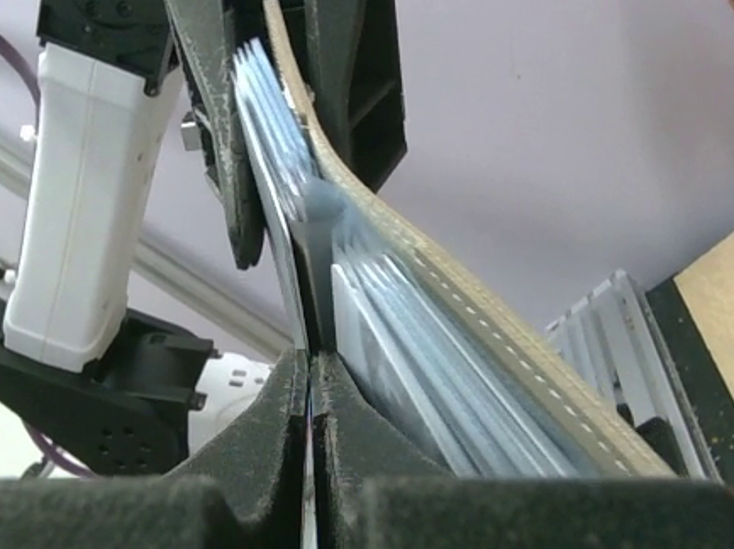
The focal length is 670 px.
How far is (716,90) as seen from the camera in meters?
0.579

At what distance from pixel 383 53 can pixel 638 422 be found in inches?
17.33

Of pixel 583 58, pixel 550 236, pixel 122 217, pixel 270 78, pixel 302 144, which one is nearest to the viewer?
pixel 302 144

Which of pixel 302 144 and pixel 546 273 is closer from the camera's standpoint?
pixel 302 144

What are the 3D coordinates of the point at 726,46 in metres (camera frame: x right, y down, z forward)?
(0.288, -0.183, 0.559)

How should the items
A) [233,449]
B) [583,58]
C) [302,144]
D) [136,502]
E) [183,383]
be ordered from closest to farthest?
1. [136,502]
2. [233,449]
3. [302,144]
4. [183,383]
5. [583,58]

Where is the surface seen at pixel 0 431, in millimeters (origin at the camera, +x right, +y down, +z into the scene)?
(-1500, 642, 2586)

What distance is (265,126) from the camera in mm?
154

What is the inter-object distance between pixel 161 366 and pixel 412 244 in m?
0.312

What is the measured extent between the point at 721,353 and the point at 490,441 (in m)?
0.493

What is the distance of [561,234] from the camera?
0.671m

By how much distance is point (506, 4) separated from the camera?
55.8 centimetres

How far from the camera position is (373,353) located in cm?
12.3

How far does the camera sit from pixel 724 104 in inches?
22.94

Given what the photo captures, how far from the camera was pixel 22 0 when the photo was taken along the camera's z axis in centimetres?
58.0

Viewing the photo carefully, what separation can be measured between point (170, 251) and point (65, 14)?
18.08 inches

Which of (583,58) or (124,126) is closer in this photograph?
(124,126)

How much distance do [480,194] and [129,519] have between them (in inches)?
25.21

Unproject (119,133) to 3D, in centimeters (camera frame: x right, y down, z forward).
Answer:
(-11.8, -6.7, 31.0)

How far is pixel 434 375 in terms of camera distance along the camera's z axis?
0.113 meters

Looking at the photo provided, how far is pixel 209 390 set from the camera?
39.5 centimetres

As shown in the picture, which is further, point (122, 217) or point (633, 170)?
point (633, 170)

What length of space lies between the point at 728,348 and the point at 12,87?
2.222 feet
